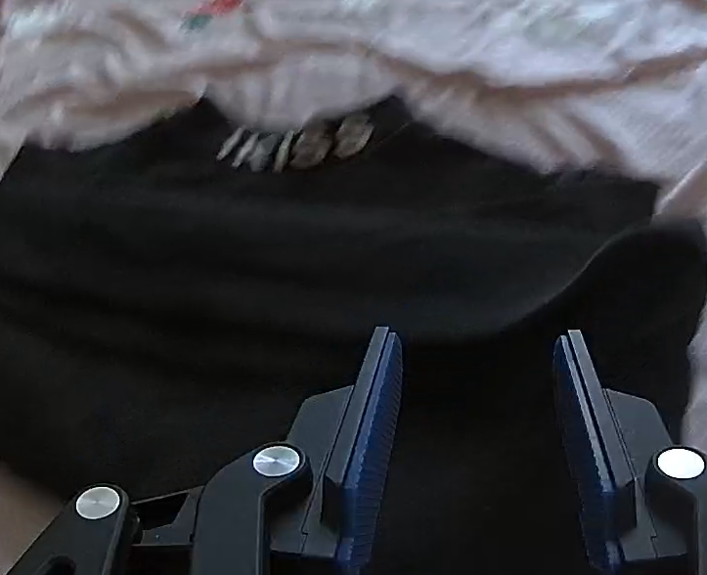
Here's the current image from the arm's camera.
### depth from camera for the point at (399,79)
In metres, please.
Approx. 0.371 m

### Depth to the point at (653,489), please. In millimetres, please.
Approx. 72 mm

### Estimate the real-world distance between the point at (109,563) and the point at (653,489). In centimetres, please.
Approx. 7.2 cm

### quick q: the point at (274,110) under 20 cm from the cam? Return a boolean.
False

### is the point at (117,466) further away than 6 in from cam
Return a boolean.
True

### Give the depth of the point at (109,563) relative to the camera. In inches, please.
Approx. 2.6 in

